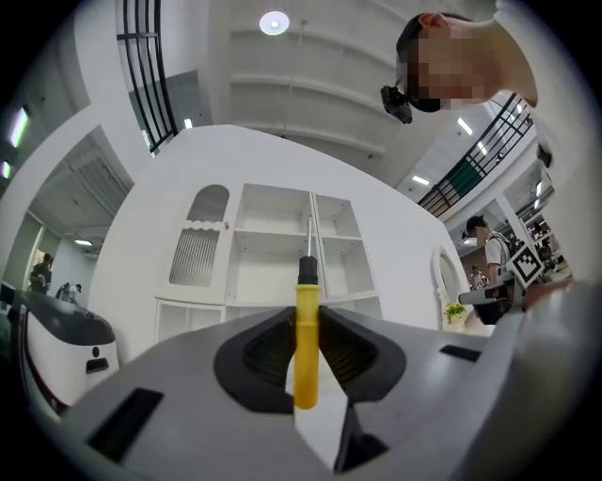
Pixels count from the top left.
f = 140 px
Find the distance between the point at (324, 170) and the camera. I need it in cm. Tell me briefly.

146 cm.

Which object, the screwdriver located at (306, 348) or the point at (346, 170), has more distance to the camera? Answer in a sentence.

The more distant is the point at (346, 170).

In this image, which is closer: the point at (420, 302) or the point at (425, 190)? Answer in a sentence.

That would be the point at (420, 302).

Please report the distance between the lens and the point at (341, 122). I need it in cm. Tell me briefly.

Looks like 389 cm.

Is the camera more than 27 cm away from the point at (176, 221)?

yes

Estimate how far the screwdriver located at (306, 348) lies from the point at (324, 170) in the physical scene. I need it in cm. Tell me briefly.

Straight line: 161 cm.

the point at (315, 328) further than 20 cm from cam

no

